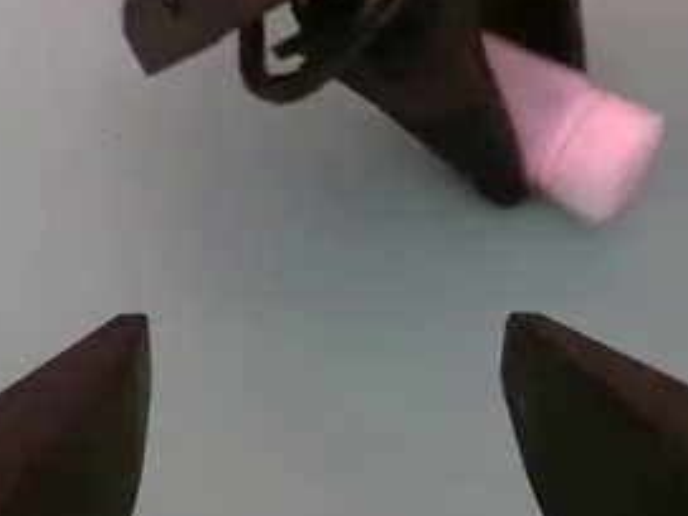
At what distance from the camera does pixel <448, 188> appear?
about 245 mm
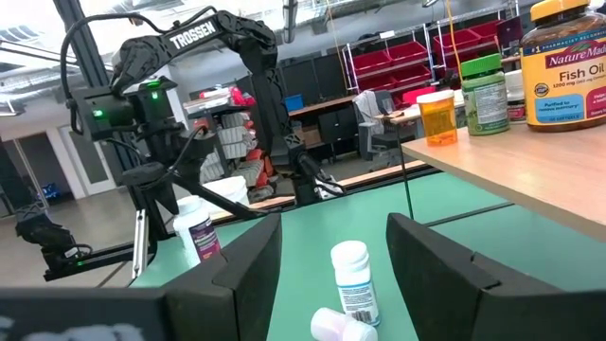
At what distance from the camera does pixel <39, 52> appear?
about 3678 mm
